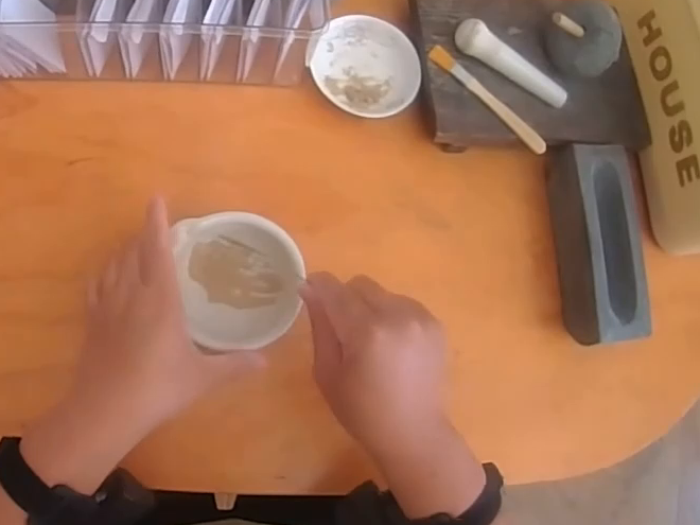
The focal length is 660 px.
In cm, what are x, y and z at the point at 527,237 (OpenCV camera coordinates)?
(15.4, -1.8, 54.9)

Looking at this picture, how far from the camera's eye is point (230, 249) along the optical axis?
473 millimetres

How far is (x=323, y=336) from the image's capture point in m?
0.387

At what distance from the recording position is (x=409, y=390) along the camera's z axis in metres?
0.365

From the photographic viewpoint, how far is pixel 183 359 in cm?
38.1

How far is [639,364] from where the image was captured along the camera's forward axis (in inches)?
22.13

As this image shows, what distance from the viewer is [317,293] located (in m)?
0.393

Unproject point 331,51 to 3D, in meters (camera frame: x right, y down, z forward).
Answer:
(-0.011, -0.177, 0.535)

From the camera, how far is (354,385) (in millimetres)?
363

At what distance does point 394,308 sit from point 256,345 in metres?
0.120

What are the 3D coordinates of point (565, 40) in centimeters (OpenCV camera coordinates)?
(19.5, -18.2, 52.2)

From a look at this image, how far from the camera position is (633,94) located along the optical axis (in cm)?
57.0

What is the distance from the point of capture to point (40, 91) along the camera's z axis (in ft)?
1.554

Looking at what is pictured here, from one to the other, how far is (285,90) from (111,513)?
0.349 m

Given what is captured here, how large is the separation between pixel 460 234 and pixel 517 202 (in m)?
0.066
